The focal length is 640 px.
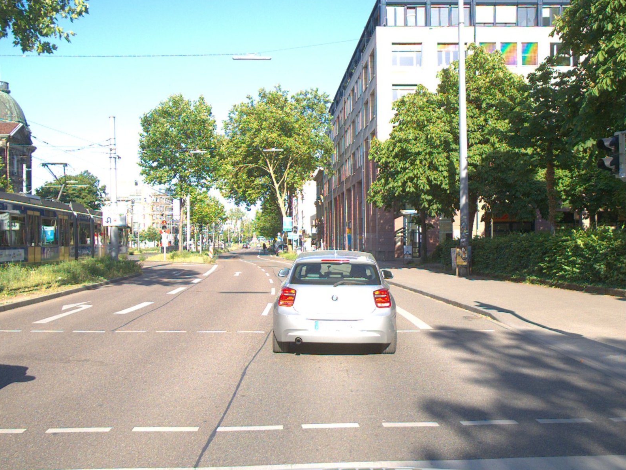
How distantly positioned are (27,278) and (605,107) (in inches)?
785

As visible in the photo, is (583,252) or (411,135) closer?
(583,252)

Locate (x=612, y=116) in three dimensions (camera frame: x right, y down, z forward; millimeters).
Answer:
(7423, -2809, 15502)

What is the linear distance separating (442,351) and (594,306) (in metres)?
6.36

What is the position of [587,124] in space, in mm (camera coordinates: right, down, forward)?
(7022, -2691, 16038)

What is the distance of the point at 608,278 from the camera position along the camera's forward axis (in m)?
17.4

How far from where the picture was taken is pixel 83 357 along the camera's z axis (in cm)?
913

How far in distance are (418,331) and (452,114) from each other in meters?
21.0

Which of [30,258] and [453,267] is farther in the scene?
[453,267]

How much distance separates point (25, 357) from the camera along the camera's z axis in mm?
9029

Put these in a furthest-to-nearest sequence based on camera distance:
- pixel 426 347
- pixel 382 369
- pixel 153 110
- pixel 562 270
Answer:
pixel 153 110 > pixel 562 270 > pixel 426 347 > pixel 382 369

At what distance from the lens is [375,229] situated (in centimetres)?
5577

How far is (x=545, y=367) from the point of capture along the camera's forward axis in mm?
8249

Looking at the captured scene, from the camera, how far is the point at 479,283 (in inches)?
912

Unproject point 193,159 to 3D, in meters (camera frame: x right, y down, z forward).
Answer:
(-10.01, -6.02, 53.85)

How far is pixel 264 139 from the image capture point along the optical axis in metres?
70.8

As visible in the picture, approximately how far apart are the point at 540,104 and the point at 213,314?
52.2 ft

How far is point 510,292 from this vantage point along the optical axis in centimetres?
1885

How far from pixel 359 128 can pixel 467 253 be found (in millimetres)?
36472

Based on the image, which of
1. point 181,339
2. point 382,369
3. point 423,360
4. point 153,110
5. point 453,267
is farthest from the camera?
point 153,110

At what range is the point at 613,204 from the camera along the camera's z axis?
39.5 m

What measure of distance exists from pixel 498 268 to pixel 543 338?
49.4ft

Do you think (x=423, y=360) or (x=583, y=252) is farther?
(x=583, y=252)
